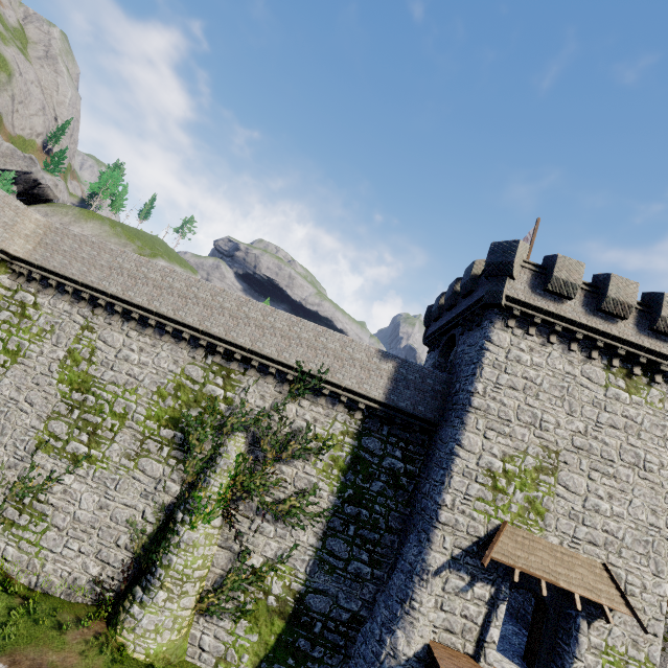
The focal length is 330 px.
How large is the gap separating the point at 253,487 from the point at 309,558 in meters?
4.27

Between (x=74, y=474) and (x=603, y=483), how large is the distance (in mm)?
24275

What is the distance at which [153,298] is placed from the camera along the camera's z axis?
18.0 metres

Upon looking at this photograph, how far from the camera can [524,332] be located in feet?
51.5

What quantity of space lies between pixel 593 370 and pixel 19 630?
85.1 ft

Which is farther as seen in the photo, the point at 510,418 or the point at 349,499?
the point at 349,499

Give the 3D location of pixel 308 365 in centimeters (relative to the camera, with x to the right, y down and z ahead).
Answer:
(-131, 166, 1746)

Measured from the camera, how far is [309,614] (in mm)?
15333

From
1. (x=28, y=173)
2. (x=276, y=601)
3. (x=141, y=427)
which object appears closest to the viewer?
(x=276, y=601)

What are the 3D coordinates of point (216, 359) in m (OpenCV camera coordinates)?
(-6.20, 1.36, 17.69)

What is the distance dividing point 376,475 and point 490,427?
19.7ft

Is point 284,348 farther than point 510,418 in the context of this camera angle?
Yes

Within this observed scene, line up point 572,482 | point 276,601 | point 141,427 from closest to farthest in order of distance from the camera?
point 572,482 < point 276,601 < point 141,427

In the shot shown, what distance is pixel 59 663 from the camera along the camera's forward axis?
39.8 feet

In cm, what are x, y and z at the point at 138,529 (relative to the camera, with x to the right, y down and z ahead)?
(-922, 924, 1572)

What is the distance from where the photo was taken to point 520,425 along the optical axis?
1471 cm

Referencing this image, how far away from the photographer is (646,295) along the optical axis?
16284 millimetres

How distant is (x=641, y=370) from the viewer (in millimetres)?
15505

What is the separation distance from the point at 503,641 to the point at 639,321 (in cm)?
1580

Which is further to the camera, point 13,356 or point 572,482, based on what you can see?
point 13,356

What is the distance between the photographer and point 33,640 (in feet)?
41.2

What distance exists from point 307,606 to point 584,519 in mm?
12730

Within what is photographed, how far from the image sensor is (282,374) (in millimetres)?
17801
